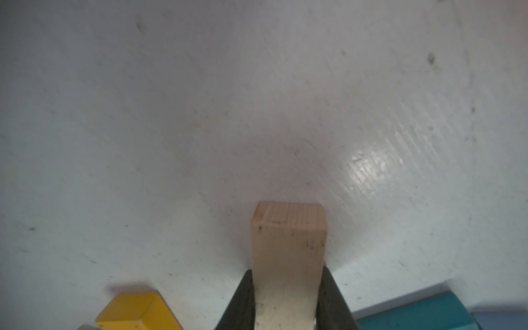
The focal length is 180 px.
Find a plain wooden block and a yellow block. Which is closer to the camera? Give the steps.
Plain wooden block: at (288, 226), depth: about 6.5 cm
Yellow block: at (134, 311), depth: about 9.9 cm
Depths: 6.5 < 9.9
Closer to the camera: plain wooden block
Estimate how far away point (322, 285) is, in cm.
7.9
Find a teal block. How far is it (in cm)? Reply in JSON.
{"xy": [437, 313], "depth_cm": 9.0}
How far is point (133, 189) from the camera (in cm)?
7.8
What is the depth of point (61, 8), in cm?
5.4
